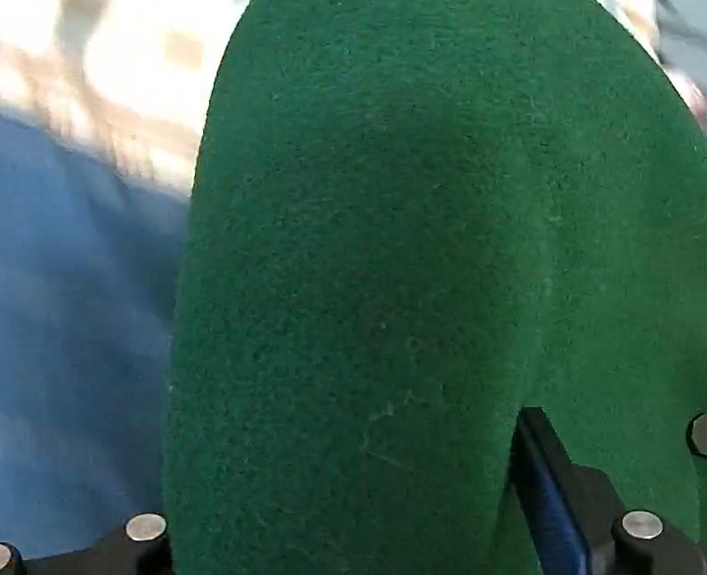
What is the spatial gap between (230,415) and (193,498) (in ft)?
0.05

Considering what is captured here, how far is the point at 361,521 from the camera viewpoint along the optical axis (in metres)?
0.08

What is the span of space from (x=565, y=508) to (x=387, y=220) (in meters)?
0.05

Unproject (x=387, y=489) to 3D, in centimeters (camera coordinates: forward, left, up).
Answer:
(7.7, -0.5, -3.0)

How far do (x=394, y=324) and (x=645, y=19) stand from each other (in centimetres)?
60.3

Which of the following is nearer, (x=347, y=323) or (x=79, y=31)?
(x=347, y=323)

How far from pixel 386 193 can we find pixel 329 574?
5.8 centimetres

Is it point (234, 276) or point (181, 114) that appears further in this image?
point (181, 114)

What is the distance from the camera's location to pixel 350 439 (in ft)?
0.25

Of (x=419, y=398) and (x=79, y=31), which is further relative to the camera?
(x=79, y=31)

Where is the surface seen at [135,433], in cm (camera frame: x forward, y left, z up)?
(24.9, 10.8, -7.2)

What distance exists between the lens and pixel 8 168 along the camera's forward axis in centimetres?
24.0

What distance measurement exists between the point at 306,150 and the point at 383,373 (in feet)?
0.12

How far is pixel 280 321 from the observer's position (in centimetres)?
7.8

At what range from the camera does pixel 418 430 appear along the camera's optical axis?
0.08 meters

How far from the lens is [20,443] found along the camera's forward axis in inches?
8.52

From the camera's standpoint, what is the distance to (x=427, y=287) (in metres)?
0.08

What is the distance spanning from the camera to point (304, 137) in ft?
0.27

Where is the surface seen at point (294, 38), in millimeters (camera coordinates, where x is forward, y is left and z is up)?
(89, 11, 43)

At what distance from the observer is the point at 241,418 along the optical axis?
7.6cm
